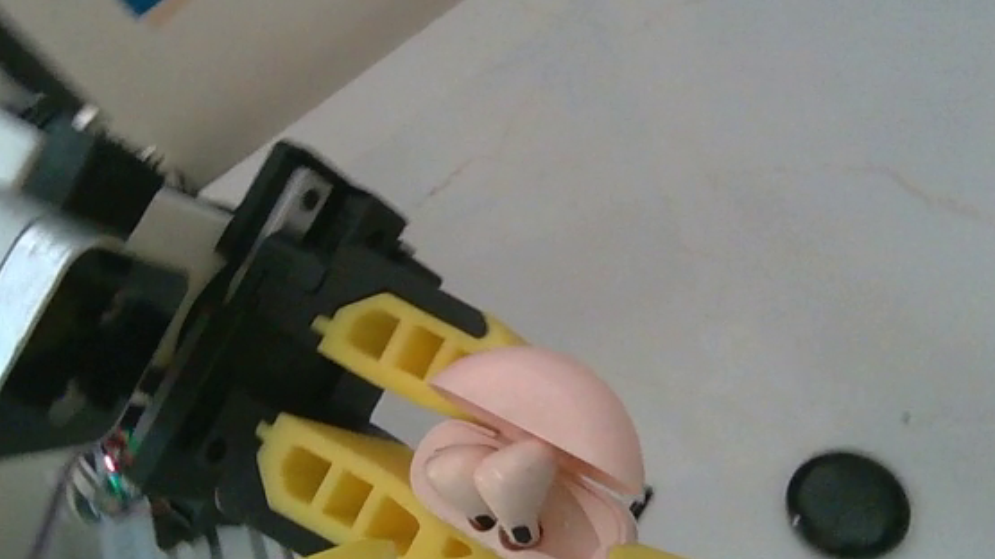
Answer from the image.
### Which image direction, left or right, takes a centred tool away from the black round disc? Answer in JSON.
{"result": "left"}

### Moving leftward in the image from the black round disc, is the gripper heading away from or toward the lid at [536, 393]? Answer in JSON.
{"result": "toward"}

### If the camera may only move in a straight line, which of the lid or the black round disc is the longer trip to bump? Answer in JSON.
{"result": "the black round disc"}

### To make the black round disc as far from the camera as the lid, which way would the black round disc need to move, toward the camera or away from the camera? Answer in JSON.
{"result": "toward the camera"}

